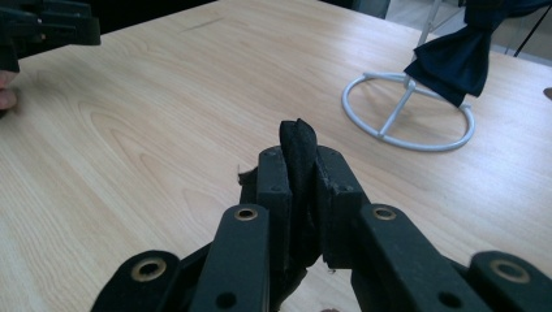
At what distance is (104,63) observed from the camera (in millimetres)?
357

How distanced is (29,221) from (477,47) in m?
0.326

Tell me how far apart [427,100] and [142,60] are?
13.89 inches

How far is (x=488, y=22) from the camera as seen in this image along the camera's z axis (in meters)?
0.178

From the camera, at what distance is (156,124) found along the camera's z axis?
275 millimetres

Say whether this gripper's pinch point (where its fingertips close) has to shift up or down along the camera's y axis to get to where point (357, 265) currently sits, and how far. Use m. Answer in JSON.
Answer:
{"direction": "down", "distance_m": 0.023}

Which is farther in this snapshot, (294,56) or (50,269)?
(294,56)

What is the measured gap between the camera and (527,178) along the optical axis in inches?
9.50

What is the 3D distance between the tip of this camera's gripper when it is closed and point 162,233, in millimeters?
128

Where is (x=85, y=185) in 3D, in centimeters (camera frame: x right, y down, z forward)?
(-14.9, 2.3, 22.0)

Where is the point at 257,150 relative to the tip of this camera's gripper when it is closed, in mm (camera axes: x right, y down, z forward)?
(-25, -11, 143)

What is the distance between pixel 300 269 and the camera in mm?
90

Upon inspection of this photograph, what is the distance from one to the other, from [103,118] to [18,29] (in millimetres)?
92

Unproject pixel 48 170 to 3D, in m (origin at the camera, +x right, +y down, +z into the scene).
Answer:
(-0.185, 0.013, 0.230)

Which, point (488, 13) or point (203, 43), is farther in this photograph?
point (203, 43)

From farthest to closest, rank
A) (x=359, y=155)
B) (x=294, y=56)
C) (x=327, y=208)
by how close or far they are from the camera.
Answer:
(x=294, y=56) → (x=359, y=155) → (x=327, y=208)

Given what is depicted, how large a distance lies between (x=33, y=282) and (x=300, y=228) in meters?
0.181

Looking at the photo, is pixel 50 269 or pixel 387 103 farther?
pixel 387 103

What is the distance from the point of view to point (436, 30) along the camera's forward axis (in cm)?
220.2

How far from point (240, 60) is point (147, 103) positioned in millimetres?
135

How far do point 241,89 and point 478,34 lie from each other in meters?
0.222

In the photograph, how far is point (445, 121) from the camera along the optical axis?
0.966 feet

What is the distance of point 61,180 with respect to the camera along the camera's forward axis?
22.4 centimetres

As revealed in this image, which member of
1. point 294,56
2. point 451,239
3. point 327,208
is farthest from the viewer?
point 294,56

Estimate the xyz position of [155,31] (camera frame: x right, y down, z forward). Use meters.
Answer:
(-0.181, -0.188, 0.426)

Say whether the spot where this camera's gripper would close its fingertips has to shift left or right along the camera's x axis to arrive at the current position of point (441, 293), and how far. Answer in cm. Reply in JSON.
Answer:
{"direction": "right", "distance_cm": 2.0}

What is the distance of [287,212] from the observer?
0.253 feet
